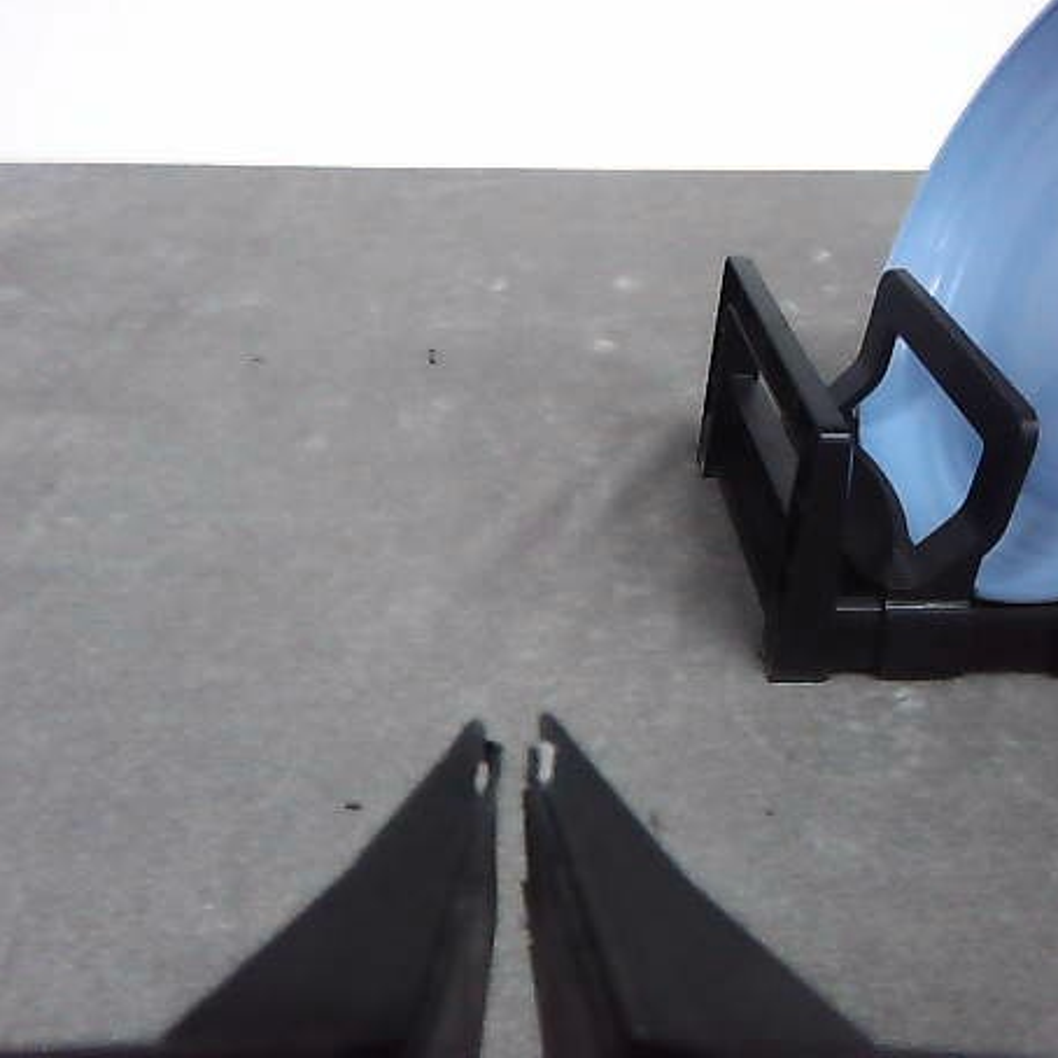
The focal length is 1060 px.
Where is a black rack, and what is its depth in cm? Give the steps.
Location: (858, 597)
Edges: (963, 332), (963, 672)
Size in the image = 672 - 332 = 340 px
True size ~ 9.6 cm
Distance from the camera = focal length * true size / size in the image = 1060 * 9.6 / 340 = 29.9 cm
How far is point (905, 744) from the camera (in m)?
0.278
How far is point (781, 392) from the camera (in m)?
0.288
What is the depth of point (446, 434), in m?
0.413
